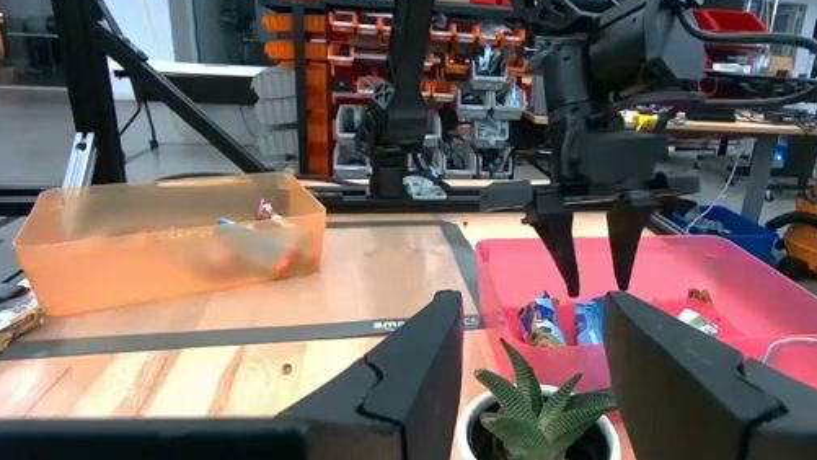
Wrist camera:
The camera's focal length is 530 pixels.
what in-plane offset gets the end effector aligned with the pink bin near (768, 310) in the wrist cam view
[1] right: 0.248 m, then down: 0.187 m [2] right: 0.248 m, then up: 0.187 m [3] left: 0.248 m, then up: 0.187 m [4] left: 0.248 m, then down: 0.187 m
[1] right: 0.248 m, then down: 0.187 m
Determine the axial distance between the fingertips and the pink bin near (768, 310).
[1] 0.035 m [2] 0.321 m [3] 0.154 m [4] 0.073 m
[2] 0.321 m
